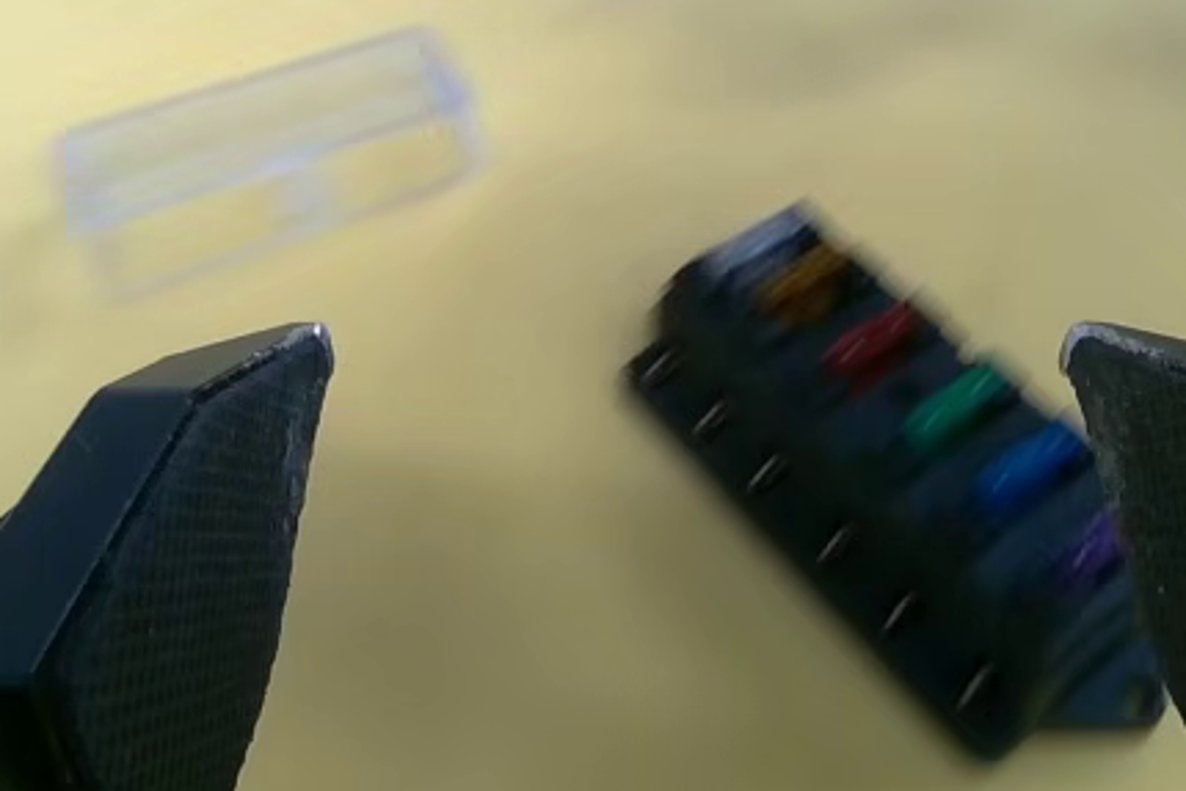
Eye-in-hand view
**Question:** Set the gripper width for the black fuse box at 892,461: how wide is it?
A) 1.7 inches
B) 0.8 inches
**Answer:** A) 1.7 inches

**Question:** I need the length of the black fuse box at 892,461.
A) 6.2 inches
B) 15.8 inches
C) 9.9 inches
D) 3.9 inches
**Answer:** D) 3.9 inches

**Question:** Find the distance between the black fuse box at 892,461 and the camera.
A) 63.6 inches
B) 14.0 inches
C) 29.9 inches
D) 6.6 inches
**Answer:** D) 6.6 inches

